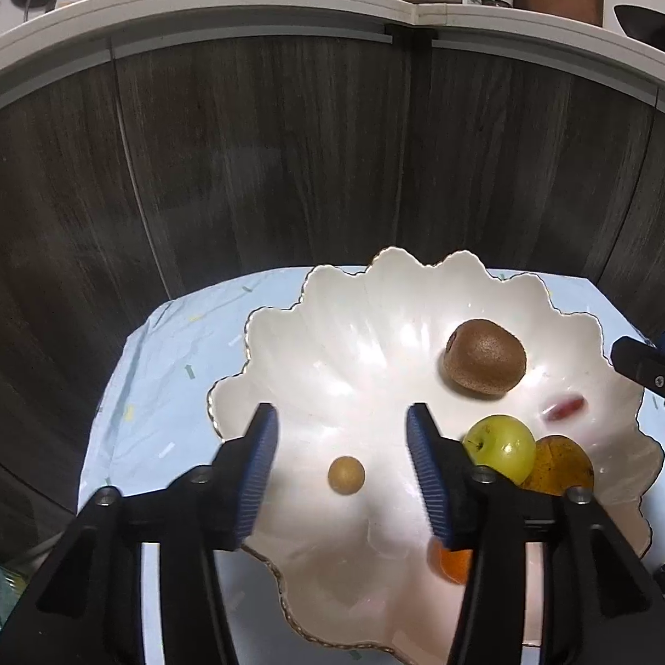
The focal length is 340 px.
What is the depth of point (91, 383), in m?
0.358
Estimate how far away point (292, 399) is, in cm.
21.4
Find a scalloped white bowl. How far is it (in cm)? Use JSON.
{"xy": [340, 362], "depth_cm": 24.6}
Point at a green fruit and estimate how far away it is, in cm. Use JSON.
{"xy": [499, 441], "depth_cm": 16.6}
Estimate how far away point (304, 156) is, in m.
0.417
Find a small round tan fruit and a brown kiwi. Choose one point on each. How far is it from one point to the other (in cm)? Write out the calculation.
Small round tan fruit: at (347, 475), depth ~ 18.2 cm
Brown kiwi: at (483, 357), depth ~ 21.2 cm
Gap across the image ~ 11.4 cm
Depth gap = 21.2 - 18.2 = 3.0 cm
Straight-line distance = sqrt(gap across the image**2 + depth gap**2) = sqrt(11.4**2 + 3.0**2) = 11.8 cm
